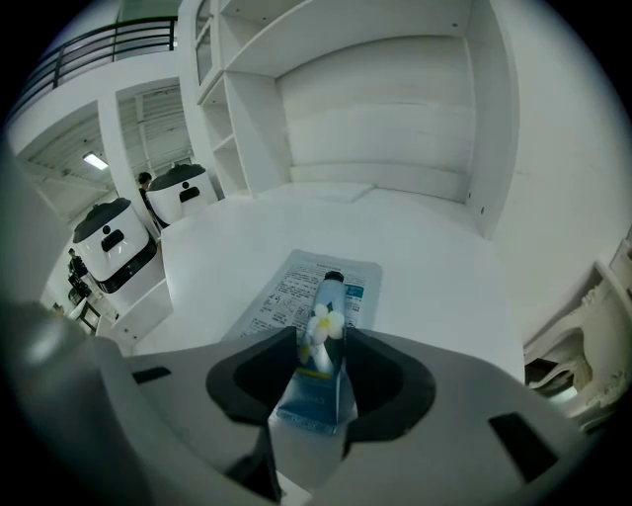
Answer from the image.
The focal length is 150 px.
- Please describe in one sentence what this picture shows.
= A gripper with black fingertips is positioned at a blue tube decorated with a white flower, with a printed packet lying behind it on a white desk with shelves.
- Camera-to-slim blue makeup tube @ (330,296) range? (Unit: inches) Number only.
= 4.9
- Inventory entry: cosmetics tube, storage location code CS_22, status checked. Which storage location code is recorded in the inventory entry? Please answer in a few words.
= Location code CS_22
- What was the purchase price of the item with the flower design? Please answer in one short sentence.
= The photo does not indicate the price of that item.
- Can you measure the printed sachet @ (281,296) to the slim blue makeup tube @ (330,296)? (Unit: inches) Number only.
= 2.0
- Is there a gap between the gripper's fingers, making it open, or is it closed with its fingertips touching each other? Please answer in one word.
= Open
